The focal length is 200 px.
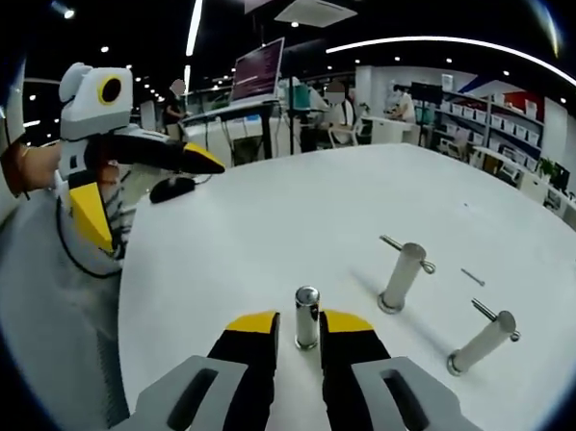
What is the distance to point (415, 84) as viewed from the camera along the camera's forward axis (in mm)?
2640

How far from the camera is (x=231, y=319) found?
15.3 centimetres

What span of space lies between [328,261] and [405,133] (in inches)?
149.81

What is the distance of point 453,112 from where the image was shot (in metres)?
3.112

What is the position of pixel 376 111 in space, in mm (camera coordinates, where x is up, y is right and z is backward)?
(3038, 2507, -4951)

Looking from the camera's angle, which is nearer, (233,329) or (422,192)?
(233,329)

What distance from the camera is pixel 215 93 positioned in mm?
4469

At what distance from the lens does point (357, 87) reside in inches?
195.84

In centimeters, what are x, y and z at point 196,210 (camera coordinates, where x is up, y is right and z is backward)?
(1.0, -15.8, -33.1)

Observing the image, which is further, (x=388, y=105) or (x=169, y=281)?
(x=388, y=105)

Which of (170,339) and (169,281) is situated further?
(169,281)

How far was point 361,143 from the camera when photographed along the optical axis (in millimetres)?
3405

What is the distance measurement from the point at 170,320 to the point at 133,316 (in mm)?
48

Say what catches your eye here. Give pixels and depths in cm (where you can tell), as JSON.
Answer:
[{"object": "loose cotter pin", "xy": [473, 275]}, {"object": "bare pin", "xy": [306, 316], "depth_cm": 10.3}]

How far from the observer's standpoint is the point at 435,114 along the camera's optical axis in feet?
11.650

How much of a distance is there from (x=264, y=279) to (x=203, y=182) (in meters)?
0.338

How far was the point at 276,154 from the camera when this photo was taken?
6.782 ft

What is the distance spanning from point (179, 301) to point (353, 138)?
229.0cm
